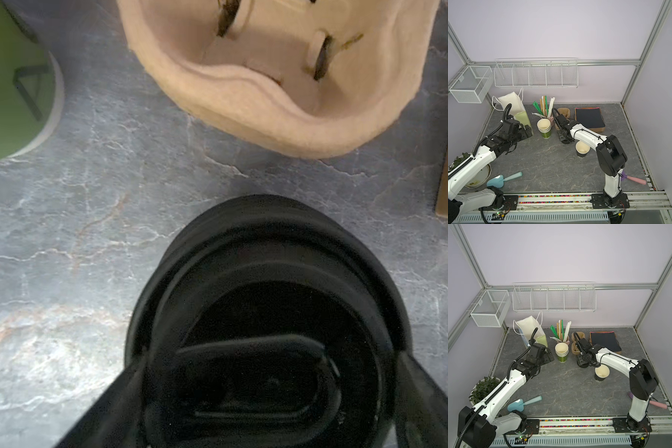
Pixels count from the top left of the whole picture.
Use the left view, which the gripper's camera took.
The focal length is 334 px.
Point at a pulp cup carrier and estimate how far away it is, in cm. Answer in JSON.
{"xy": [284, 105], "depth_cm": 11.1}
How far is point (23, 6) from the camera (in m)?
0.165
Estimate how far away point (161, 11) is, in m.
0.115
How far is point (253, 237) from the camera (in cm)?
9.6
